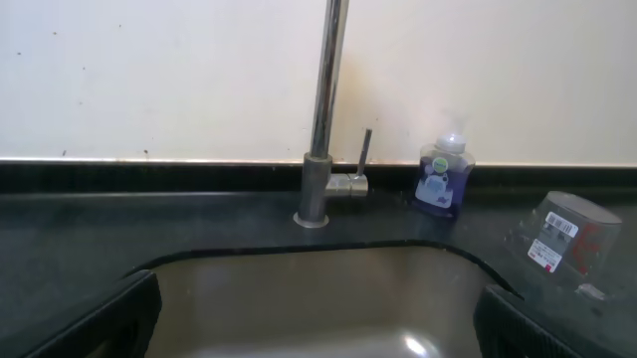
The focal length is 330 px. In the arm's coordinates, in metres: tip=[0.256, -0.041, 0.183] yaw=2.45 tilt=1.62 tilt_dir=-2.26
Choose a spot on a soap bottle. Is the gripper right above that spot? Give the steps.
Soap bottle: at (448, 163)
Spot straight below the gripper: below the picture
Offset right in the picture ≈ 0.195 m
Offset up in the picture ≈ 0.379 m
Picture right, in the arm's axes = (cos(yaw), sin(yaw)) = (cos(2.45), sin(2.45)) = (-0.770, 0.638)
Picture up, in the arm's axes = (-sin(yaw), cos(yaw)) = (-0.638, -0.770)
Move = offset right × picture right + offset up × picture up = 0.195 × (-0.770, 0.638) + 0.379 × (-0.638, -0.770) = (-0.392, -0.167) m
New position = tip + move = (0.256, -0.041) + (-0.392, -0.167) = (-0.136, -0.208) m
Length of the move = √((-0.392)² + (-0.167)²) = 0.426 m
Lined up (within 0.02 m)? 0.426 ≥ 0.02, so no
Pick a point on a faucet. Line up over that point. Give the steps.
Faucet: at (323, 185)
Spot straight below the gripper: below the picture
Offset right in the picture ≈ 0.010 m
Offset up in the picture ≈ 0.297 m
Picture right, in the arm's axes = (cos(yaw), sin(yaw)) = (cos(2.45), sin(2.45)) = (-0.770, 0.638)
Picture up, in the arm's axes = (-sin(yaw), cos(yaw)) = (-0.638, -0.770)
Move = offset right × picture right + offset up × picture up = 0.010 × (-0.770, 0.638) + 0.297 × (-0.638, -0.770) = (-0.197, -0.222) m
New position = tip + move = (0.256, -0.041) + (-0.197, -0.222) = (0.059, -0.263) m
Length of the move = √((-0.197)² + (-0.222)²) = 0.297 m
Already lined up (within 0.02 m)? 0.297 ≥ 0.02, so no
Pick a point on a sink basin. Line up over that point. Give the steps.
Sink basin: at (365, 302)
Spot straight below the gripper: below the picture
Offset right in the picture ≈ 0.076 m
Offset up in the picture ≈ 0.258 m
Picture right, in the arm's axes = (cos(yaw), sin(yaw)) = (cos(2.45), sin(2.45)) = (-0.770, 0.638)
Picture up, in the arm's axes = (-sin(yaw), cos(yaw)) = (-0.638, -0.770)
Move = offset right × picture right + offset up × picture up = 0.076 × (-0.770, 0.638) + 0.258 × (-0.638, -0.770) = (-0.223, -0.150) m
New position = tip + move = (0.256, -0.041) + (-0.223, -0.150) = (0.033, -0.191) m
Length of the move = √((-0.223)² + (-0.150)²) = 0.269 m
Already lined up (within 0.02 m)? 0.269 ≥ 0.02, so no
